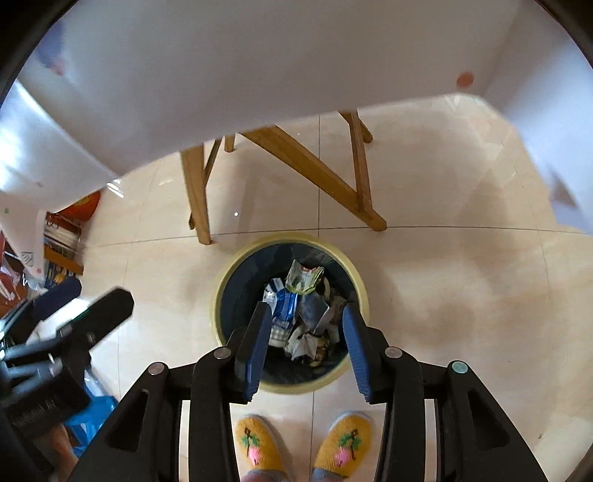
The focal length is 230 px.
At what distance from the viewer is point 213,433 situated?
44 millimetres

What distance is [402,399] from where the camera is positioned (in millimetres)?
56

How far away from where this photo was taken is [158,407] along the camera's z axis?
0.05 meters

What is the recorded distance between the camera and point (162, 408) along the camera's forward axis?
5.1 centimetres

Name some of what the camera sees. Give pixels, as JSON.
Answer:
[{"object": "wooden table legs", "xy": [196, 193]}, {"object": "beige tile floor", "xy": [445, 259]}]
